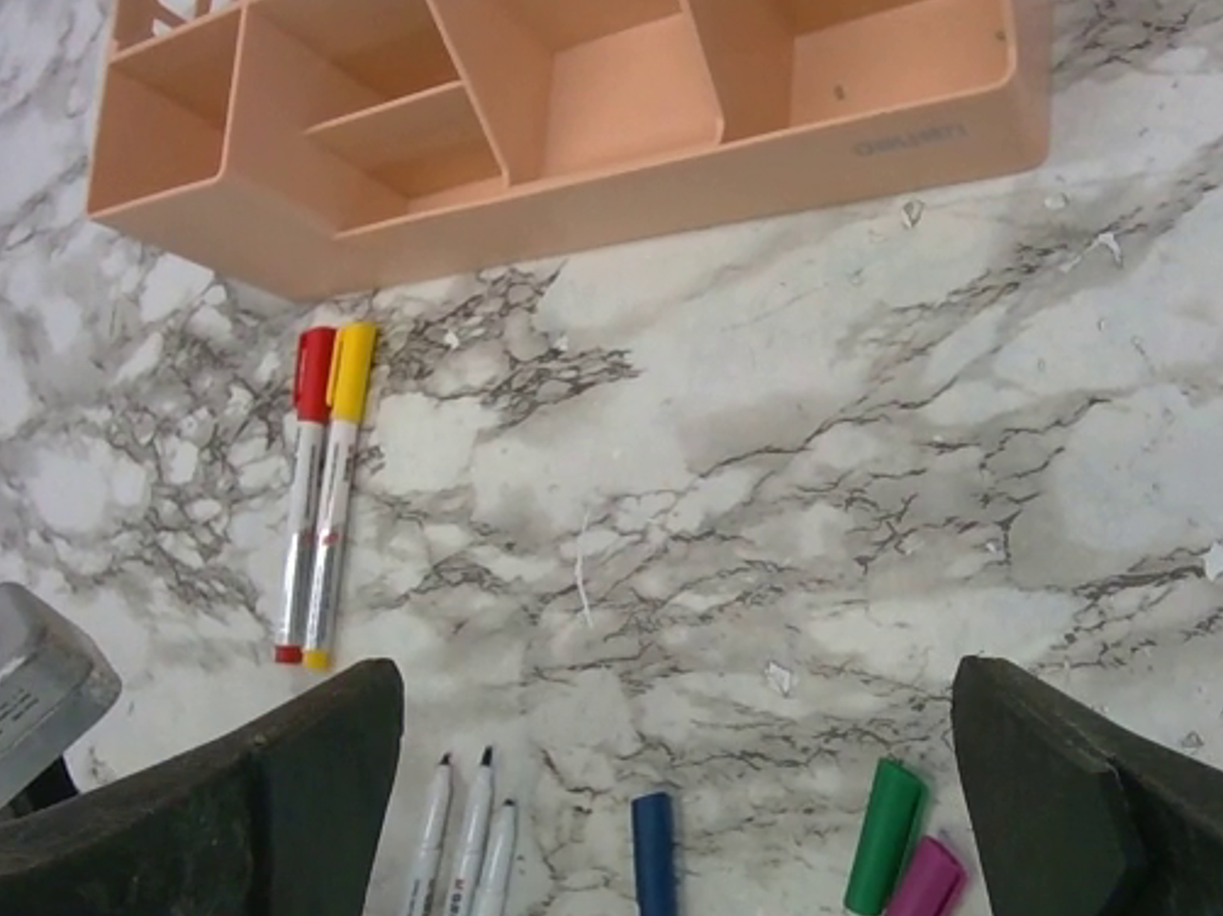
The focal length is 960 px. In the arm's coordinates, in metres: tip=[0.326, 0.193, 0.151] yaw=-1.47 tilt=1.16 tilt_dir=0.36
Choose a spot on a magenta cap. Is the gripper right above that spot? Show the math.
Magenta cap: at (924, 897)
Where the gripper would land: (935, 713)
Gap right in the image ~ -0.004 m
Gap up in the image ~ -0.048 m
Image right, in the arm's axes = (cos(yaw), sin(yaw)) = (cos(-1.47), sin(-1.47)) = (0.101, -0.995)
Image up, in the arm's axes = (-sin(yaw), cos(yaw)) = (0.995, 0.101)
Move = gap right * image right + gap up * image up = -0.004 * (0.101, -0.995) + (-0.048) * (0.995, 0.101) = (-0.048, -0.001) m
Goal = tip + move = (0.326, 0.193) + (-0.048, -0.001) = (0.278, 0.192) m
Distance to move = sqrt((-0.048)**2 + (-0.001)**2) = 0.048 m
Lined up (within 0.02 m)? 0.048 >= 0.02, so no
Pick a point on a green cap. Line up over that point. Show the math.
Green cap: at (892, 817)
Where the gripper would land: (935, 713)
Gap right in the image ~ -0.011 m
Gap up in the image ~ -0.027 m
Image right, in the arm's axes = (cos(yaw), sin(yaw)) = (cos(-1.47), sin(-1.47)) = (0.101, -0.995)
Image up, in the arm's axes = (-sin(yaw), cos(yaw)) = (0.995, 0.101)
Move = gap right * image right + gap up * image up = -0.011 * (0.101, -0.995) + (-0.027) * (0.995, 0.101) = (-0.028, 0.008) m
Goal = tip + move = (0.326, 0.193) + (-0.028, 0.008) = (0.298, 0.201) m
Distance to move = sqrt((-0.028)**2 + 0.008**2) = 0.029 m
Lined up already (within 0.02 m)? 0.029 >= 0.02, so no
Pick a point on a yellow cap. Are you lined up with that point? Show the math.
Yellow cap: at (356, 337)
Where the gripper would land: (935, 713)
Gap right in the image ~ -0.223 m
Gap up in the image ~ 0.157 m
Image right, in the arm's axes = (cos(yaw), sin(yaw)) = (cos(-1.47), sin(-1.47)) = (0.101, -0.995)
Image up, in the arm's axes = (-sin(yaw), cos(yaw)) = (0.995, 0.101)
Move = gap right * image right + gap up * image up = -0.223 * (0.101, -0.995) + 0.157 * (0.995, 0.101) = (0.134, 0.238) m
Goal = tip + move = (0.326, 0.193) + (0.134, 0.238) = (0.460, 0.431) m
Distance to move = sqrt(0.134**2 + 0.238**2) = 0.273 m
Lined up (within 0.02 m)? 0.273 >= 0.02, so no
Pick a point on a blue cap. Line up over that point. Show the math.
Blue cap: at (654, 810)
Where the gripper would land: (935, 713)
Gap right in the image ~ -0.086 m
Gap up in the image ~ -0.026 m
Image right, in the arm's axes = (cos(yaw), sin(yaw)) = (cos(-1.47), sin(-1.47)) = (0.101, -0.995)
Image up, in the arm's axes = (-sin(yaw), cos(yaw)) = (0.995, 0.101)
Move = gap right * image right + gap up * image up = -0.086 * (0.101, -0.995) + (-0.026) * (0.995, 0.101) = (-0.035, 0.083) m
Goal = tip + move = (0.326, 0.193) + (-0.035, 0.083) = (0.291, 0.276) m
Distance to move = sqrt((-0.035)**2 + 0.083**2) = 0.090 m
Lined up already (within 0.02 m)? 0.090 >= 0.02, so no
